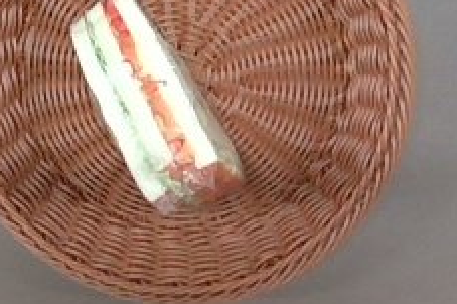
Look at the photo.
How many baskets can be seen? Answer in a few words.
Just one basket
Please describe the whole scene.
A round, reddish-brown woven basket sits on a plain grey surface, seen from above. Inside it is a wrapped sandwich with white bread and layers of red-orange and green filling.
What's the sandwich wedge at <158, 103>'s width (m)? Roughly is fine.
0.06 metres.
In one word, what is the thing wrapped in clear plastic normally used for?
Eating
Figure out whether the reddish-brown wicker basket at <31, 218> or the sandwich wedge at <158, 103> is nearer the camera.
The sandwich wedge.
